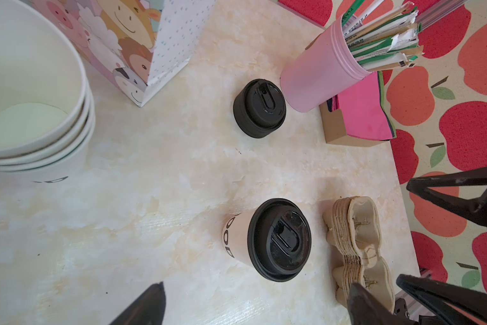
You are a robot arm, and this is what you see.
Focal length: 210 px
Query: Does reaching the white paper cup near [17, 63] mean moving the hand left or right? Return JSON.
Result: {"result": "left"}
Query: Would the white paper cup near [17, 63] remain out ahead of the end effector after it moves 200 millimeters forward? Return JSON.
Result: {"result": false}
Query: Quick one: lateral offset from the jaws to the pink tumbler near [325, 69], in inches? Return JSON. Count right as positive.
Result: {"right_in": 4.9}
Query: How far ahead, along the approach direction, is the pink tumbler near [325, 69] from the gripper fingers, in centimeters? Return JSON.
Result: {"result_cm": 35.6}
